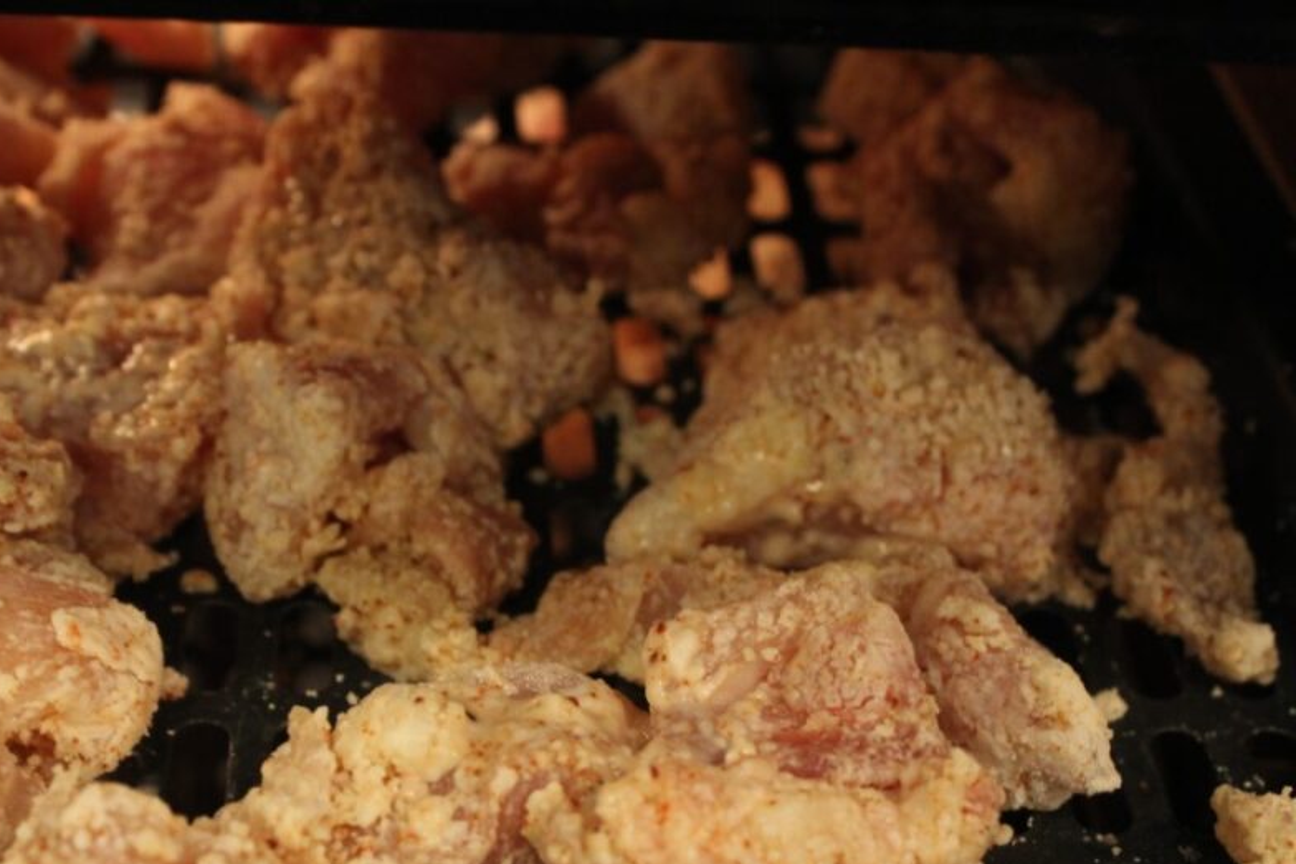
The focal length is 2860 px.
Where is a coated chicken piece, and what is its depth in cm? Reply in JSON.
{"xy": [934, 623], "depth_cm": 30.4}
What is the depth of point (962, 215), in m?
0.368
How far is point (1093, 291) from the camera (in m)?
0.367
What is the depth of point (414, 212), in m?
0.350
